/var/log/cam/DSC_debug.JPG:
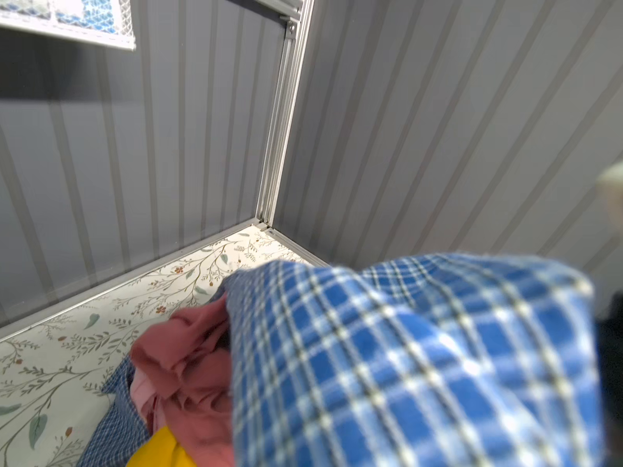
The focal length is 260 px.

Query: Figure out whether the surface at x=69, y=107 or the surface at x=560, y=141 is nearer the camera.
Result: The surface at x=69, y=107
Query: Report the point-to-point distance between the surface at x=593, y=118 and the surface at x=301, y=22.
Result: 0.497 m
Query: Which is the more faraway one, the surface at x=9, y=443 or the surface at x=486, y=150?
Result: The surface at x=486, y=150
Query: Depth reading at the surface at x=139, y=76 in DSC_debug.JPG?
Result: 0.354 m
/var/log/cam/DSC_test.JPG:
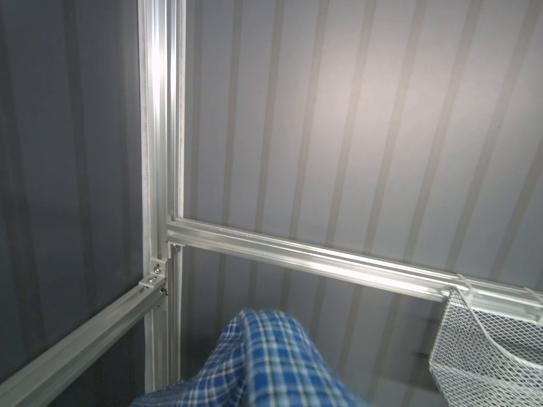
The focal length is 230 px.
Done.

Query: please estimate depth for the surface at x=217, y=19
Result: 0.310 m
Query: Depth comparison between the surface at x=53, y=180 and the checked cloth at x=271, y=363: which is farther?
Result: The surface at x=53, y=180
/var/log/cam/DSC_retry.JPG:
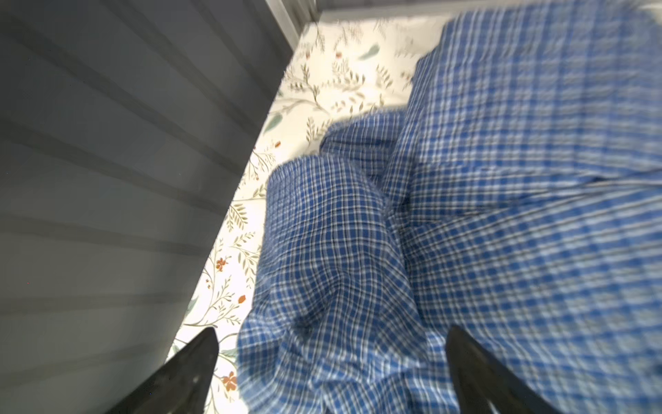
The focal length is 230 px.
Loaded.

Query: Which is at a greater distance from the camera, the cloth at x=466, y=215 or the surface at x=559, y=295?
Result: The cloth at x=466, y=215
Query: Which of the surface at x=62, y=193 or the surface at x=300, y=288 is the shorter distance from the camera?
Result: The surface at x=300, y=288
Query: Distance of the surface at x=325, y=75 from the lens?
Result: 0.275 m
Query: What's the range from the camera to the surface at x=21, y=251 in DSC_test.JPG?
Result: 0.215 m
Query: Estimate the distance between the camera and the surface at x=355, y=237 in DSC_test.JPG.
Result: 0.334 m
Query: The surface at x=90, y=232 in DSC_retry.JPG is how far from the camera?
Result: 0.201 m
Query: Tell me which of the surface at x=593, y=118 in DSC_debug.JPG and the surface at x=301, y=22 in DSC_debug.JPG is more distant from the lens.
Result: The surface at x=301, y=22 in DSC_debug.JPG
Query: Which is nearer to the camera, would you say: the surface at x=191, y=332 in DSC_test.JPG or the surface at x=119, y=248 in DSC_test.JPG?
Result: The surface at x=119, y=248 in DSC_test.JPG
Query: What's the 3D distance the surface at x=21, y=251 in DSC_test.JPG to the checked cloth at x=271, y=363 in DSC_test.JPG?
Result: 0.273 m
